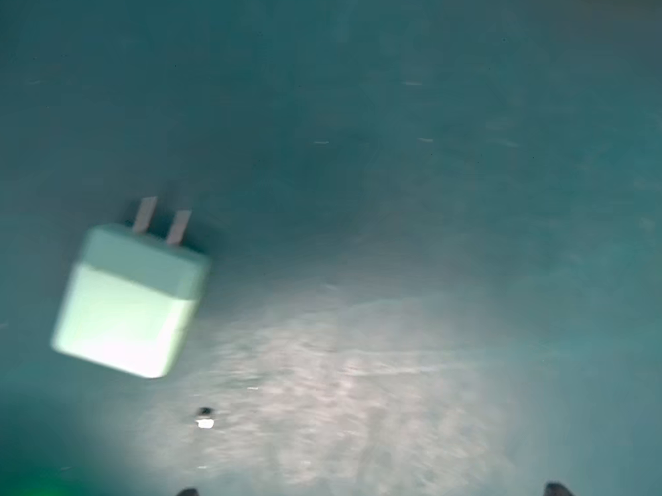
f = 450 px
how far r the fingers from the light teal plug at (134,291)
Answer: 11.9 cm
